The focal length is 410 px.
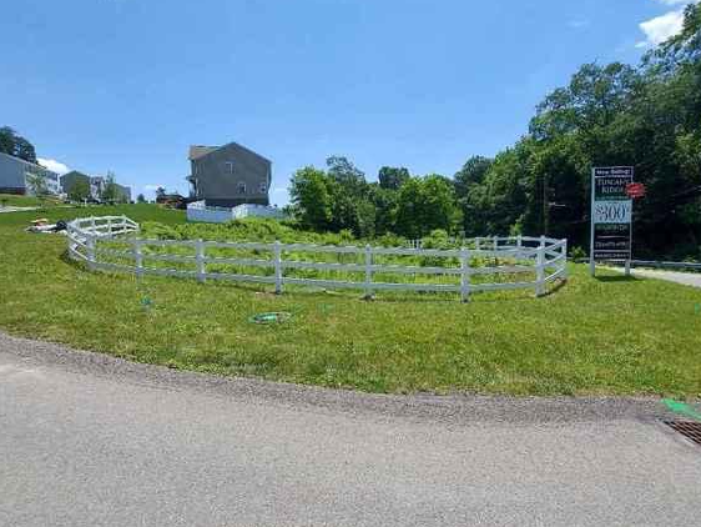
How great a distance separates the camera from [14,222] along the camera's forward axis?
1271 inches

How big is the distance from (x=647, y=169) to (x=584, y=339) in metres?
34.1

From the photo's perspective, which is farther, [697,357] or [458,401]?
[697,357]

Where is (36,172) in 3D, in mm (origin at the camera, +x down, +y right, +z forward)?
(-16822, -58349, 76362)

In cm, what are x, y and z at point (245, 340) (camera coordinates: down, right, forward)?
(112, -153, 594)

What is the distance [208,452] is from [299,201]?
43921mm

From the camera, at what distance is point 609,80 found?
133 ft

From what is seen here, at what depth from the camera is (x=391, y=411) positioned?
406cm

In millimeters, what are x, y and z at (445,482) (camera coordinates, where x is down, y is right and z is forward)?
(1586, 692, 2935)

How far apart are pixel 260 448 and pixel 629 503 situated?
2702mm

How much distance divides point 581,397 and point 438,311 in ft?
12.0

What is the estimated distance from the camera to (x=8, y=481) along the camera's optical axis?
112 inches

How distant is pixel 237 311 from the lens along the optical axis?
7.51m

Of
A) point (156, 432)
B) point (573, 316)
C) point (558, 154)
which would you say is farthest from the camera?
point (558, 154)

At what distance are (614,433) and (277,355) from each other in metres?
3.80

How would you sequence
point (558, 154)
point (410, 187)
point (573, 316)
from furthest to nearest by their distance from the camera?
point (410, 187), point (558, 154), point (573, 316)

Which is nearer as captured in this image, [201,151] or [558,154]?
[558,154]

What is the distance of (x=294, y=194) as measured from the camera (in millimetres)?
46896

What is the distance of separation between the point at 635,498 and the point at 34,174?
310 feet

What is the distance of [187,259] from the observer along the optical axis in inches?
414

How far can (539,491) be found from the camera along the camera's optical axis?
2.85 meters

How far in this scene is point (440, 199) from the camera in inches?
2174

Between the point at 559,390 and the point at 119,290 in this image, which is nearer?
the point at 559,390
